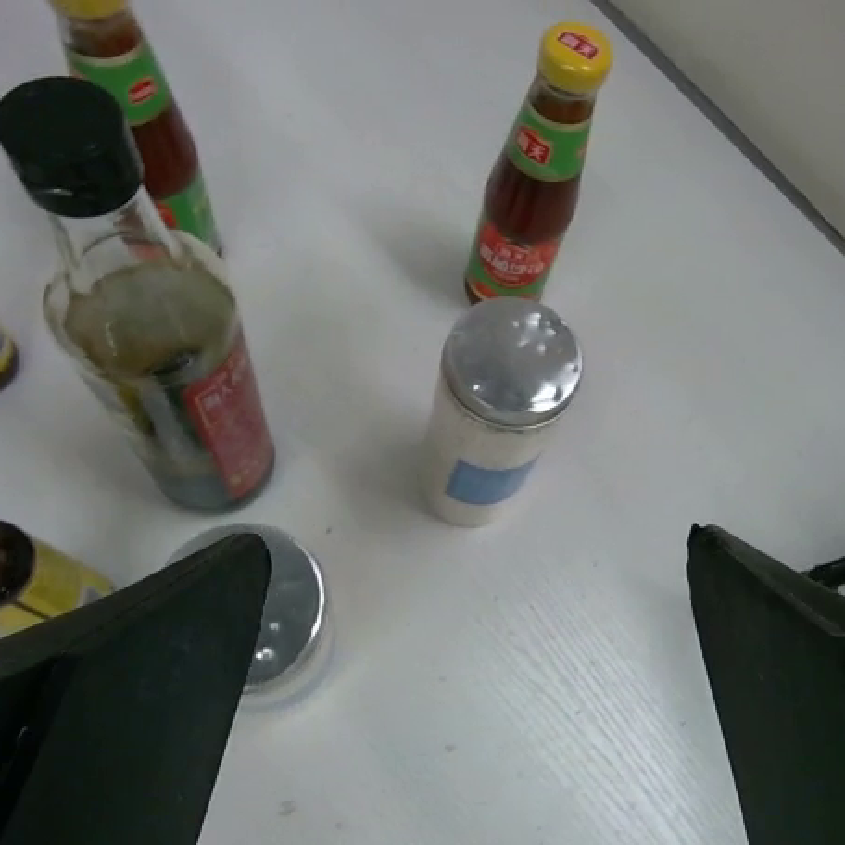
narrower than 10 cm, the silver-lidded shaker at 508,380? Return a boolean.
true

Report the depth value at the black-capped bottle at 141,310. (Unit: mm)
Looks like 242 mm.

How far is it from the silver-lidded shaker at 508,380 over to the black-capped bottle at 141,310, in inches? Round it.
Around 5 in, point to point.

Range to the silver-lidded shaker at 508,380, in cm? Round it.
30 cm from the camera.

